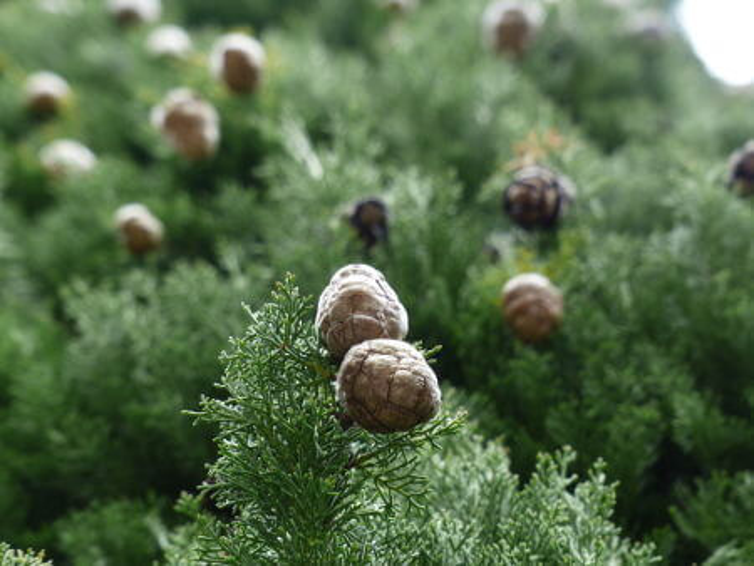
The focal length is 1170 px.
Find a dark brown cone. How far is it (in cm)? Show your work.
Pixel: (537, 198)
Edges: (503, 206), (570, 191)
Span in pixels = √((570 − 503)² + (206 − 191)²) = 69 px
Real span ≈ 2.8 cm
Distance from the camera = focal length × real span ÷ span in pixels = 1170 × 2.8 ÷ 69 = 47.5 cm
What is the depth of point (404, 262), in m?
0.451
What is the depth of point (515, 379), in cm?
41.7
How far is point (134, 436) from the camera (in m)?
0.444
